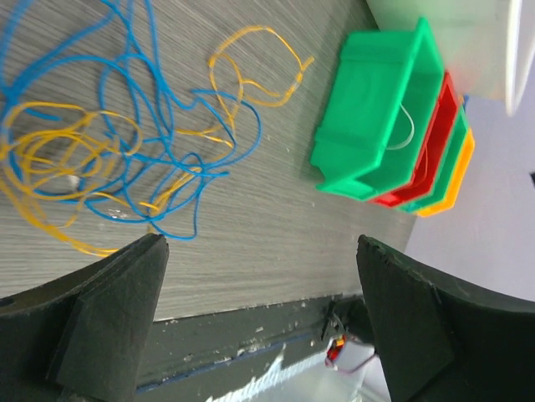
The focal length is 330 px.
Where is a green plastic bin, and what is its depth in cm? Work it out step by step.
Position in the image: (390, 69)
Edge pixels: (350, 197), (403, 31)
Span in pixels = sqrt((403 - 350)^2 + (197 - 31)^2) = 174 px
Physical span ≈ 17.9 cm
Distance = focal length * physical span / span in pixels = 330 * 17.9 / 174 = 33.9 cm
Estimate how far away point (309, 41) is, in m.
0.304
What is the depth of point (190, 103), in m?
0.227
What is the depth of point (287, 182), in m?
0.341
